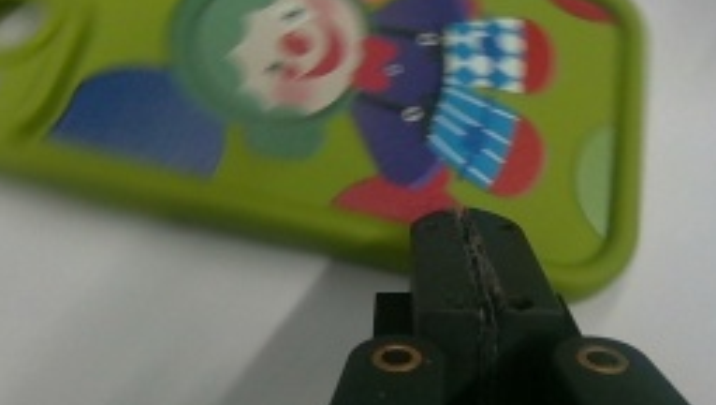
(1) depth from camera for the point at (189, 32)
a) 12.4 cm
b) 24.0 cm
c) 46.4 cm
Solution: a
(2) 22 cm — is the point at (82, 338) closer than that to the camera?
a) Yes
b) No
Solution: a
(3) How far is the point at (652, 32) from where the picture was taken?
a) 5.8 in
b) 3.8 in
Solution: a
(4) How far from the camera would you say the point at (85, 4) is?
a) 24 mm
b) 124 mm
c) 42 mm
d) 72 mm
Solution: b
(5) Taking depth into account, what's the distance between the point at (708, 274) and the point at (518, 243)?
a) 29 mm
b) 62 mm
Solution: b
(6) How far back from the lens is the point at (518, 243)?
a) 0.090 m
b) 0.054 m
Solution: a
